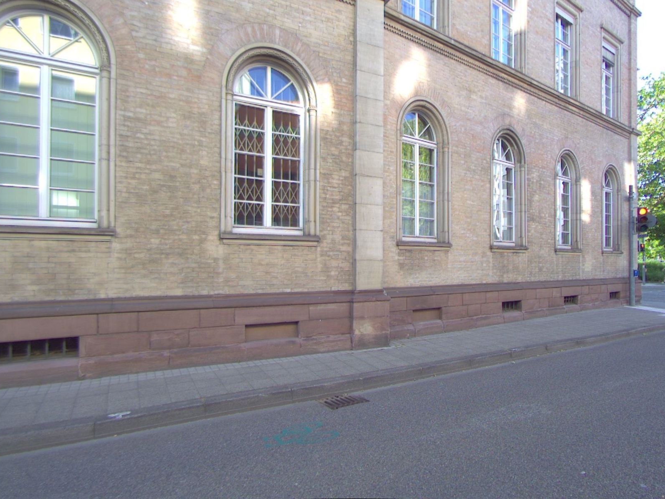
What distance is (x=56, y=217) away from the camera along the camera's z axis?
544 cm

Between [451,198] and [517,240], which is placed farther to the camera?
[517,240]

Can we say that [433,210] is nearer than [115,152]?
No

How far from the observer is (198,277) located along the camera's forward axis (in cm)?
594

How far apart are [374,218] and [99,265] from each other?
13.5 feet

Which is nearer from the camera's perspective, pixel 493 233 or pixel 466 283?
pixel 466 283

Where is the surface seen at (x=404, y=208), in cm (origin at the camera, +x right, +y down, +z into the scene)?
(149, -80, 841)

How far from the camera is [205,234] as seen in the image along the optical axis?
597 centimetres

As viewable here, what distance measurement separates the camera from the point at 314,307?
6625 millimetres

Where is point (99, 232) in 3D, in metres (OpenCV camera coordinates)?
(-2.96, -0.21, 5.41)

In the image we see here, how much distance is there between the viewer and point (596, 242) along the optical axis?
1277 centimetres

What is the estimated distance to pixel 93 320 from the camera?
5342 millimetres

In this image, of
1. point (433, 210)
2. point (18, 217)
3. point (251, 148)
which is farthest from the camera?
point (433, 210)

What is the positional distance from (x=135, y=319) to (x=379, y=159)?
187 inches

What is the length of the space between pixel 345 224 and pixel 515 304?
5738 millimetres

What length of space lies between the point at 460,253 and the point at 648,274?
1175 inches

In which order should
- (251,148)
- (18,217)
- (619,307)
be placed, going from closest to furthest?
(18,217) < (251,148) < (619,307)

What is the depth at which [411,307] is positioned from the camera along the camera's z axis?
26.5 ft

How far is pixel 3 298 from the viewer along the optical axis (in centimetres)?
502

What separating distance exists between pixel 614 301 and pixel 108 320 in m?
14.5

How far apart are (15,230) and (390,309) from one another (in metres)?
5.59

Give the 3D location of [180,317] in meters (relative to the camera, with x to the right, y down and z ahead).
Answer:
(-2.07, 0.89, 5.73)

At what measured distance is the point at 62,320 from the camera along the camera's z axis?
5.19 metres
